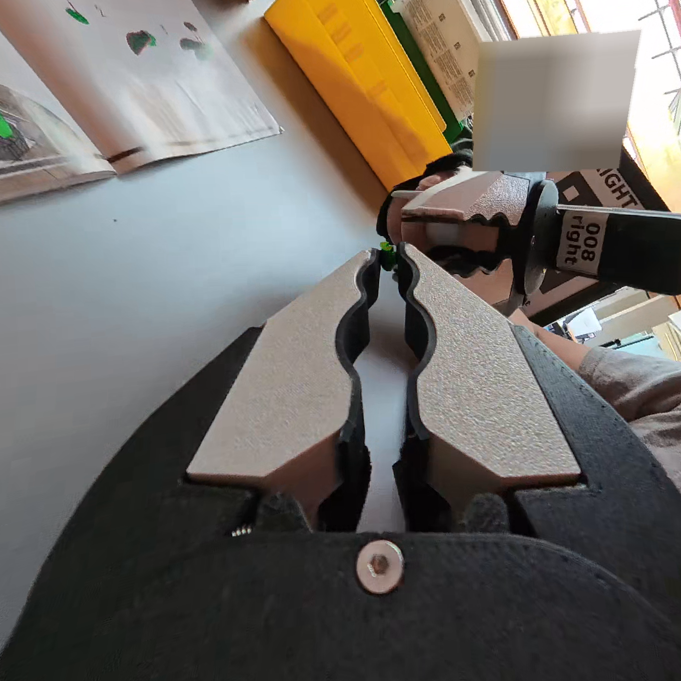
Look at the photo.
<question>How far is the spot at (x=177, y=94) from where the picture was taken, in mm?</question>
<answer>236 millimeters</answer>
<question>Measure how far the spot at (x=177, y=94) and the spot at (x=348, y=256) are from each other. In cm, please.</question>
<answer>16.6 centimeters</answer>
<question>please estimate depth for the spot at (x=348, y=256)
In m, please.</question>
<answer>0.342 meters</answer>
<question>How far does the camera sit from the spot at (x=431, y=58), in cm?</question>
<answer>69.7 centimeters</answer>
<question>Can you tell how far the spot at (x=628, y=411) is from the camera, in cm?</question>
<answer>38.1 centimeters</answer>
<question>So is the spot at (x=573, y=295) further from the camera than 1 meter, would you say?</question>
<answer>No</answer>
